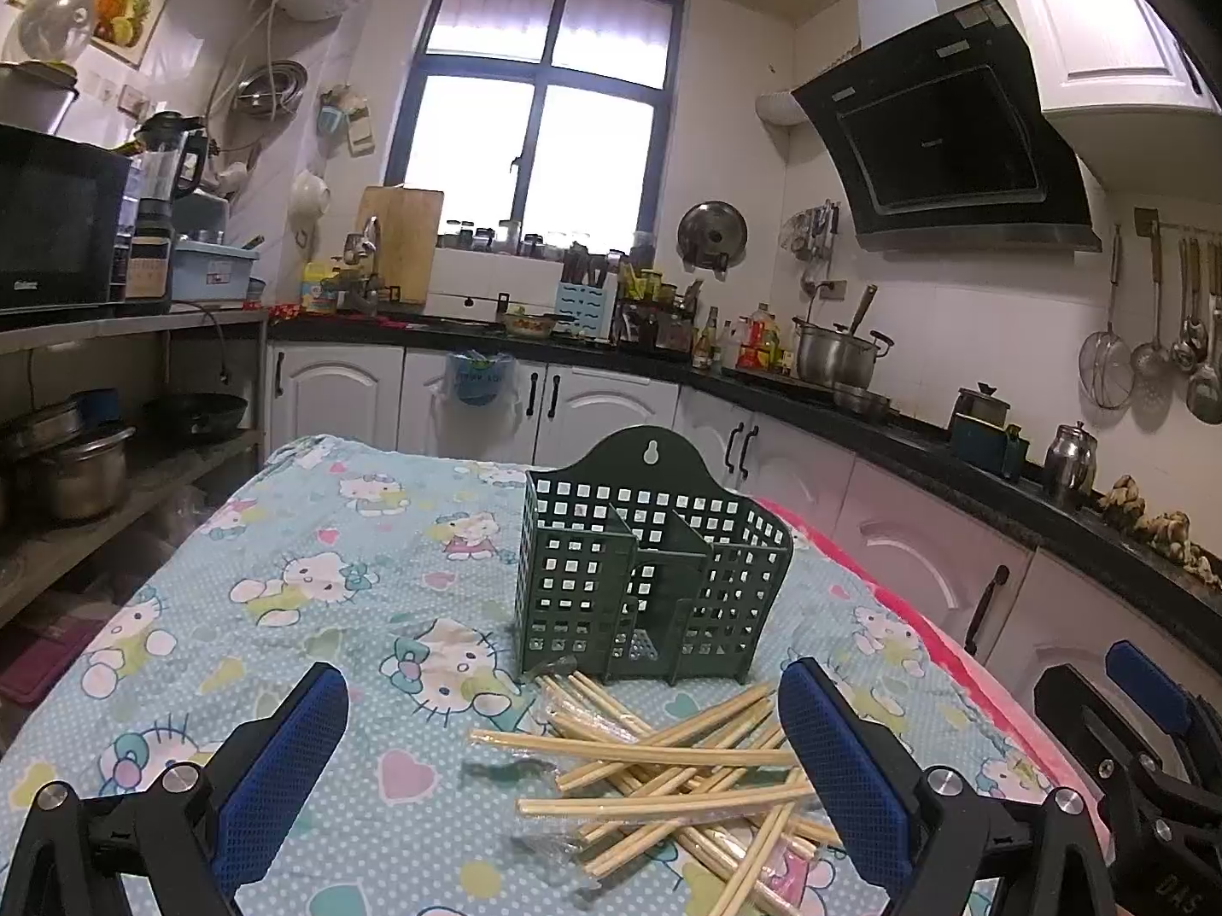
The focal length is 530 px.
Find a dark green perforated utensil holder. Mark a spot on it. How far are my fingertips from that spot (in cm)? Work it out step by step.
Where the fingertips would meet: pixel (553, 666), depth ≈ 13.1 cm
Dark green perforated utensil holder: pixel (647, 572), depth ≈ 32.7 cm
Forward = object depth − fingertip depth = 32.7 − 13.1 = 19.6 cm
Right of the fingertips ≈ 5.9 cm
Down from the fingertips ≈ -0.7 cm
Straight-line distance = √(forward² + right² + down²) = √(19.6² + 5.9² + (-0.7)²) = 20.5 cm
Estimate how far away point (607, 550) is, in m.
0.31
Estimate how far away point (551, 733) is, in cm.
28.8
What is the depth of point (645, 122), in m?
1.73
